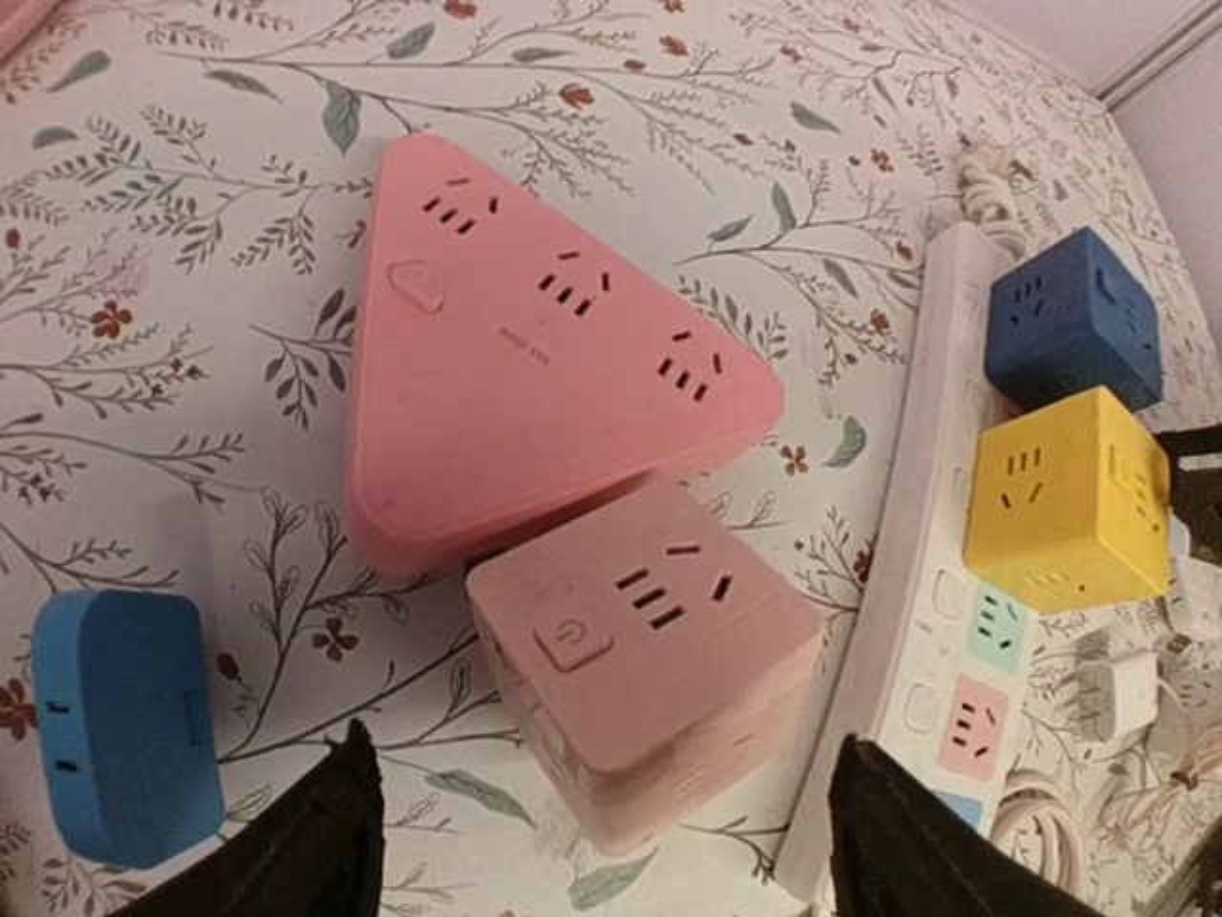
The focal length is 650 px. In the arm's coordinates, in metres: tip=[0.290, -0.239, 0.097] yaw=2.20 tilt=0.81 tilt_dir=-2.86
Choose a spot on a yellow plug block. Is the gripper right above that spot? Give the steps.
Yellow plug block: pixel (1066, 526)
Going straight down, the gripper lands at: (573, 760)
Error right in the image: about 0.158 m
Error up in the image: about 0.048 m
Image right, in the arm's axes = (cos(yaw), sin(yaw)) = (cos(2.20), sin(2.20)) = (-0.589, 0.808)
Image up, in the arm's axes = (-sin(yaw), cos(yaw)) = (-0.808, -0.589)
Move = error right * image right + error up * image up = 0.158 * (-0.589, 0.808) + 0.048 * (-0.808, -0.589) = (-0.132, 0.099) m
Goal = tip + move = (0.290, -0.239) + (-0.132, 0.099) = (0.158, -0.140) m
Distance to move = sqrt((-0.132)^2 + 0.099^2) = 0.165 m
Lined up (within 0.02 m)? 0.165 >= 0.02, so no
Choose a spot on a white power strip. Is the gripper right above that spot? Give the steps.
White power strip: pixel (930, 686)
Going straight down, the gripper lands at: (573, 760)
Error right in the image: about 0.136 m
Error up in the image: about 0.002 m
Image right, in the arm's axes = (cos(yaw), sin(yaw)) = (cos(2.20), sin(2.20)) = (-0.589, 0.808)
Image up, in the arm's axes = (-sin(yaw), cos(yaw)) = (-0.808, -0.589)
Move = error right * image right + error up * image up = 0.136 * (-0.589, 0.808) + 0.002 * (-0.808, -0.589) = (-0.082, 0.109) m
Goal = tip + move = (0.290, -0.239) + (-0.082, 0.109) = (0.208, -0.130) m
Distance to move = sqrt((-0.082)^2 + 0.109^2) = 0.136 m
Lined up (within 0.02 m)? 0.136 >= 0.02, so no
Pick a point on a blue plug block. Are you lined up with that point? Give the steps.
Blue plug block: pixel (1072, 316)
Going straight down, the gripper lands at: (573, 760)
Error right in the image: about 0.188 m
Error up in the image: about 0.128 m
Image right, in the arm's axes = (cos(yaw), sin(yaw)) = (cos(2.20), sin(2.20)) = (-0.589, 0.808)
Image up, in the arm's axes = (-sin(yaw), cos(yaw)) = (-0.808, -0.589)
Move = error right * image right + error up * image up = 0.188 * (-0.589, 0.808) + 0.128 * (-0.808, -0.589) = (-0.214, 0.077) m
Goal = tip + move = (0.290, -0.239) + (-0.214, 0.077) = (0.076, -0.162) m
Distance to move = sqrt((-0.214)^2 + 0.077^2) = 0.227 m
Lined up (within 0.02 m)? 0.227 >= 0.02, so no
